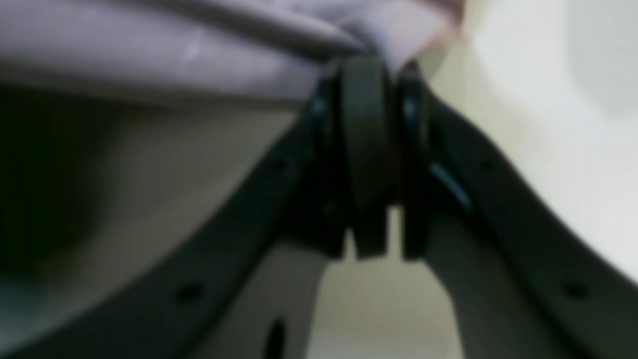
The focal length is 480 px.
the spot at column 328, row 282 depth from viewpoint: 0.226 m
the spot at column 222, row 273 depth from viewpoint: 0.065 m
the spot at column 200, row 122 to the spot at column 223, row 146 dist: 0.016 m
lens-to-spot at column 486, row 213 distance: 0.070 m
